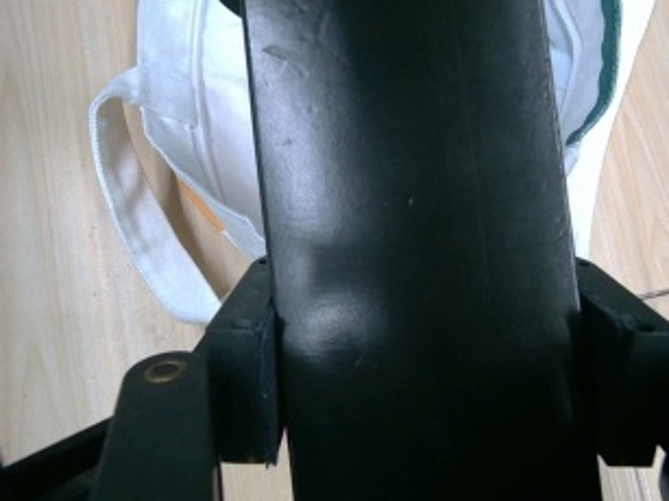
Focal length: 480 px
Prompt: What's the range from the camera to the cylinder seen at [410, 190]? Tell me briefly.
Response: 0.077 m, roughly.

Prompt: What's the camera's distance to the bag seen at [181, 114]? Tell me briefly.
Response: It's roughly 0.233 m from the lens.

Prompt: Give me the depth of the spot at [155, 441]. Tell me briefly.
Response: I'd say 0.056 m.

